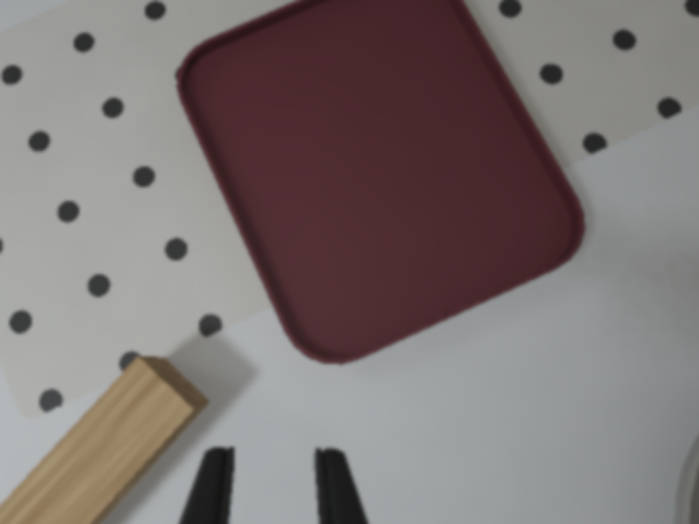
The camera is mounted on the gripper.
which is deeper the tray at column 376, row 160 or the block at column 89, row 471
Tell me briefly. The tray, I'd say.
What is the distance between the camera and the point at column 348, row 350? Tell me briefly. Depth: 310 mm.
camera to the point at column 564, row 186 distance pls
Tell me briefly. About 335 mm from the camera.
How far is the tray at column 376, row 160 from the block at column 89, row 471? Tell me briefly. Around 243 mm.
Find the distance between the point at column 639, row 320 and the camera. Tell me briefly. 336 mm.
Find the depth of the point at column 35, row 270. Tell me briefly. 300 mm from the camera.
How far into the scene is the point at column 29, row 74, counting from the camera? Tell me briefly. Somewhere near 325 mm.
